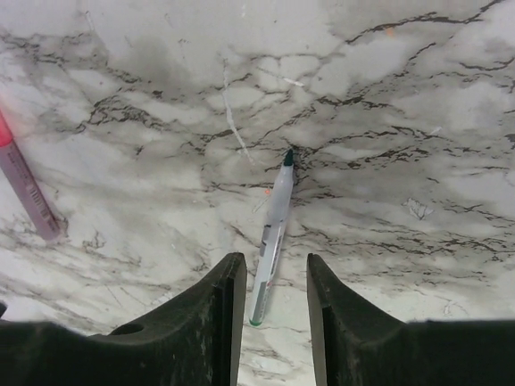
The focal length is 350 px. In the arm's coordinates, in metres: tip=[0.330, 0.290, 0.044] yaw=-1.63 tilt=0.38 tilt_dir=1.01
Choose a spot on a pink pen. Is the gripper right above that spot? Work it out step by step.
Pink pen: at (12, 164)
Where the gripper would land: (294, 223)
Gap right in the picture ≈ -0.166 m
Gap up in the picture ≈ 0.010 m
Picture right, in the arm's axes = (cos(yaw), sin(yaw)) = (cos(-1.63), sin(-1.63)) = (-0.059, -0.998)
Picture up, in the arm's axes = (-sin(yaw), cos(yaw)) = (0.998, -0.059)
Move = gap right × picture right + gap up × picture up = -0.166 × (-0.059, -0.998) + 0.010 × (0.998, -0.059) = (0.020, 0.165) m
Target = tip + move = (0.330, 0.290) + (0.020, 0.165) = (0.350, 0.455) m
Length of the move = √(0.020² + 0.165²) = 0.166 m
Lined up (within 0.02 m)? 0.166 ≥ 0.02, so no
